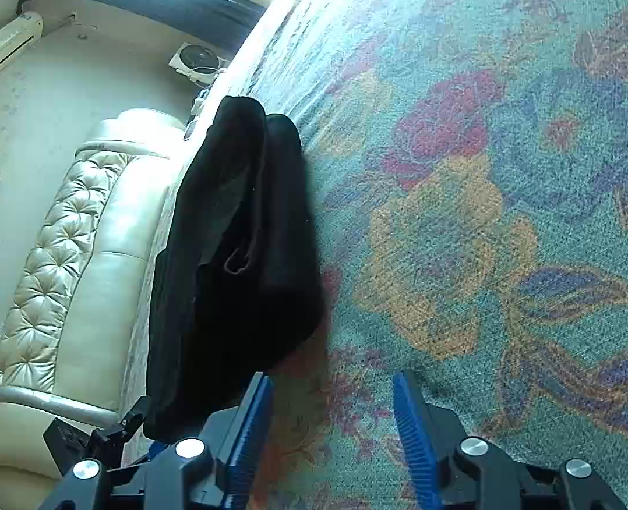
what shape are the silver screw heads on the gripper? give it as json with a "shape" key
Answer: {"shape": "round"}
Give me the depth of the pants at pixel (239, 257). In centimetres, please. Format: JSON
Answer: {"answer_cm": 17.3}
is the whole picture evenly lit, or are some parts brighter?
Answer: it's uneven, with a bright washed-out area near the top and darker shadows beside the folded black cloth.
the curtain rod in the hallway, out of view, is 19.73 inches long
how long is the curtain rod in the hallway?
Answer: the curtain rod in the hallway is 19.73 inches long.
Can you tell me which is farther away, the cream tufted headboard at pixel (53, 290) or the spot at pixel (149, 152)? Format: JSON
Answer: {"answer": "spot at pixel (149, 152)"}
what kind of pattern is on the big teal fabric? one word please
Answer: floral
